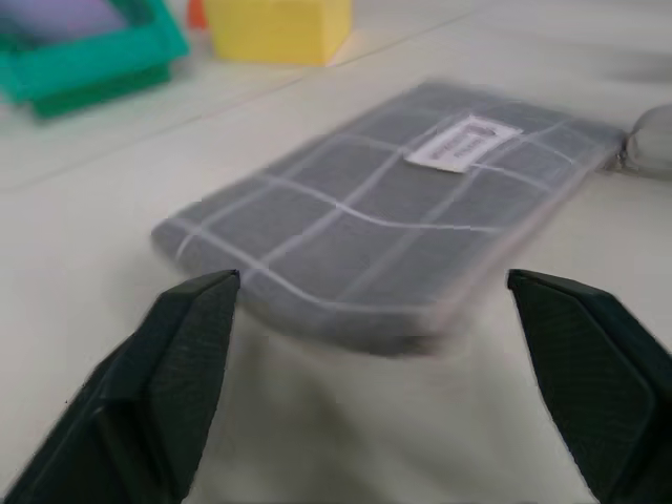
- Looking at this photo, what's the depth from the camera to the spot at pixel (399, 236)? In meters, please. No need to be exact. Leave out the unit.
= 0.15
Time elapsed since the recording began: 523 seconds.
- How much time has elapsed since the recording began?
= The elapsed time is 523 seconds.
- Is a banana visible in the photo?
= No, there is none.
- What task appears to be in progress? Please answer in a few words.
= Reaching for a grey checked fabric item
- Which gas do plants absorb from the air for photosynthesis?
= Plants absorb carbon dioxide from the air for photosynthesis.
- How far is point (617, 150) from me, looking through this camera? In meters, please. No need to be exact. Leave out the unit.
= 0.21
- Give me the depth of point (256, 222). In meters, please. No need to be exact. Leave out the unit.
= 0.16
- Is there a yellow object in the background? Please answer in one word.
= Yes
